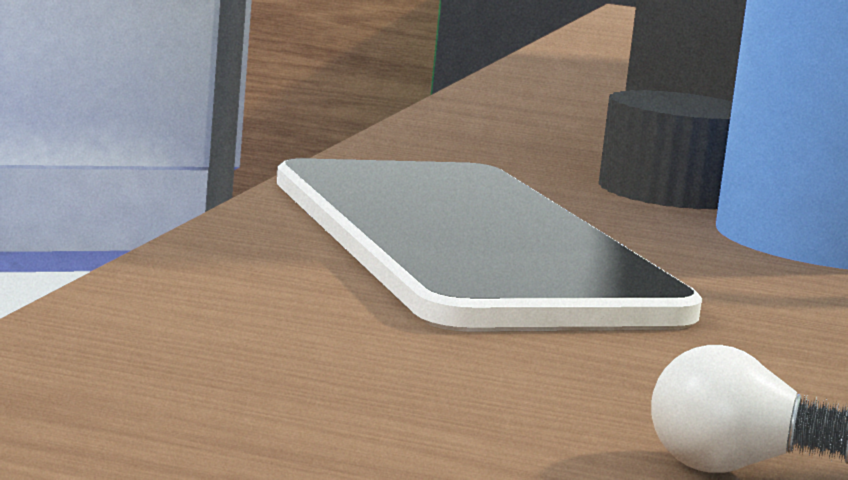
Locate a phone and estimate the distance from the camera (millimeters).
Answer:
(483,249), 471 millimeters

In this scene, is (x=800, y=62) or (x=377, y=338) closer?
(x=377, y=338)

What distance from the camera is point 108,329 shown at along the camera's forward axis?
0.401 metres

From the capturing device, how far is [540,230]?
0.498 m

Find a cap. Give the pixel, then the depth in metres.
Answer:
(665, 148), 0.581 metres

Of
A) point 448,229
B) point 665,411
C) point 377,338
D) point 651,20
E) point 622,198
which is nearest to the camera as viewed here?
point 665,411

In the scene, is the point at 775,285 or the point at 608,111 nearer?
the point at 775,285

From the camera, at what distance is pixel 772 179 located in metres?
0.529

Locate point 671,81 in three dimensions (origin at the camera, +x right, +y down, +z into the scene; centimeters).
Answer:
(9.7, -6.2, 69.6)

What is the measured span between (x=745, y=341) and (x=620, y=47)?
0.544 m

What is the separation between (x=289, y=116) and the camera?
3.049m

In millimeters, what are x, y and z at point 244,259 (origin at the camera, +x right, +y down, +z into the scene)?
(-47, 5, 470)

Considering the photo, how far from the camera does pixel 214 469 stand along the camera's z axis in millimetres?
326

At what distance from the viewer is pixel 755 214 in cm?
53.5

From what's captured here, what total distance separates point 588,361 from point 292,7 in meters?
2.641

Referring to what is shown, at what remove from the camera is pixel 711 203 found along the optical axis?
1.920 feet

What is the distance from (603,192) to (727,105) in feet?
0.176

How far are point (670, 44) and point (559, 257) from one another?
0.246 m

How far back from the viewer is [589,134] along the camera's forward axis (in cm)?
70.0
